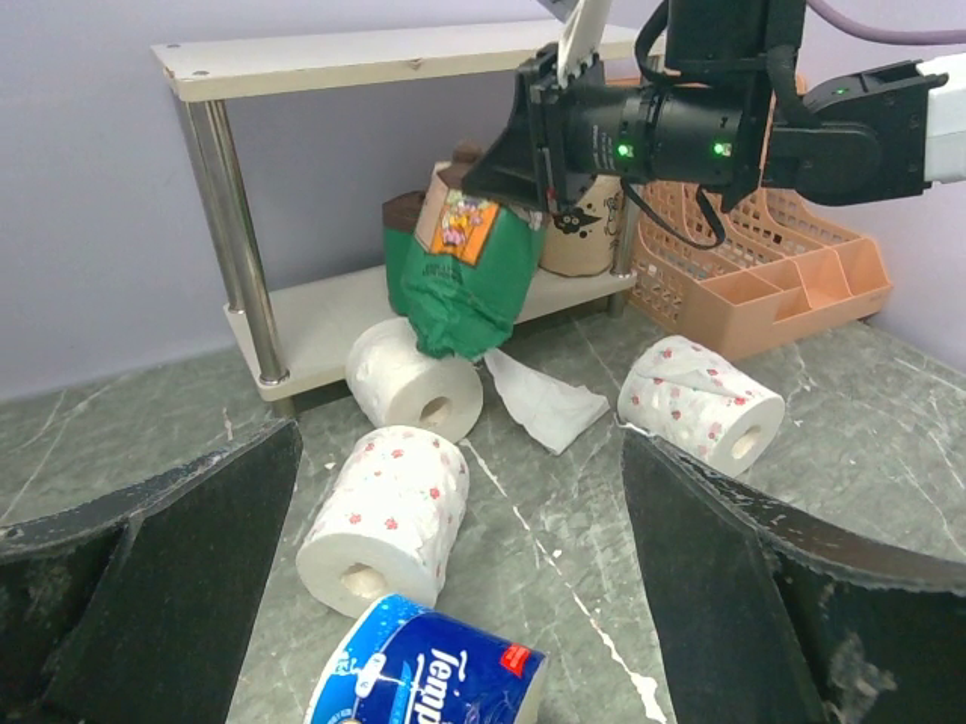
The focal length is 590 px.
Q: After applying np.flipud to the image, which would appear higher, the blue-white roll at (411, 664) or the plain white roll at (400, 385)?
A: The blue-white roll.
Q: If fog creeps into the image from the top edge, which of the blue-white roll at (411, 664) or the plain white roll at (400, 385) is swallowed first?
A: The plain white roll.
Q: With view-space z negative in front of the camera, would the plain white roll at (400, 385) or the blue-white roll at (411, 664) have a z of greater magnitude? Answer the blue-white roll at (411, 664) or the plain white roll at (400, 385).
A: The plain white roll.
